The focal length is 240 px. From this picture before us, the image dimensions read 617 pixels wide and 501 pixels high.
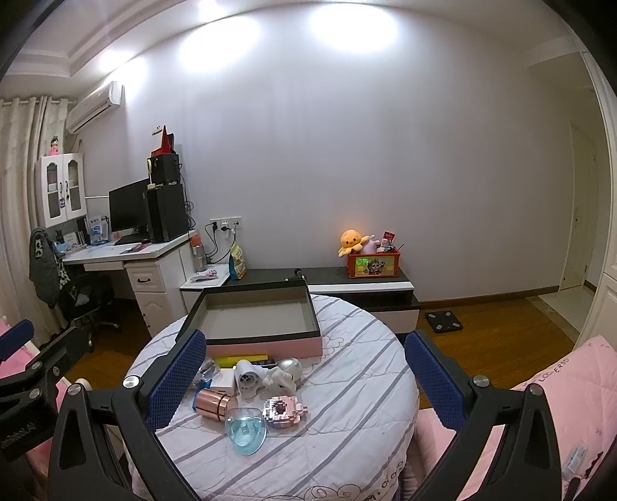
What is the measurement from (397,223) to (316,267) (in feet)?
2.153

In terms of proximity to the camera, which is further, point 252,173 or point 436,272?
point 436,272

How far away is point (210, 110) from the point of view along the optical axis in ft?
4.419

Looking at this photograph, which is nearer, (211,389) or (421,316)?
(211,389)

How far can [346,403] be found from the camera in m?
0.311

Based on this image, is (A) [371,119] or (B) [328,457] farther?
(A) [371,119]

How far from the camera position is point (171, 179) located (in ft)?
4.417

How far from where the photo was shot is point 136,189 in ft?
4.638

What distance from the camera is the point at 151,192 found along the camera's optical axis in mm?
1235

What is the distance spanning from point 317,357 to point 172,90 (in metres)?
2.070

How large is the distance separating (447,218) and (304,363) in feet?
5.295

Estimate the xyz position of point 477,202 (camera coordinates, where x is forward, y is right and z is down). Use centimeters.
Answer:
(144.1, 134.3, -47.8)

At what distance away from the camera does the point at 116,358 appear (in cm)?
125.6

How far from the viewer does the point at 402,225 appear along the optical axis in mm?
1556

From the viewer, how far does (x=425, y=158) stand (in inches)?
54.37

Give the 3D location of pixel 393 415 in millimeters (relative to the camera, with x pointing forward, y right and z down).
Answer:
(276, 130, 218)

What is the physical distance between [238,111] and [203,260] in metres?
1.095

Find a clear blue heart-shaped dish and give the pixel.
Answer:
(245, 431)
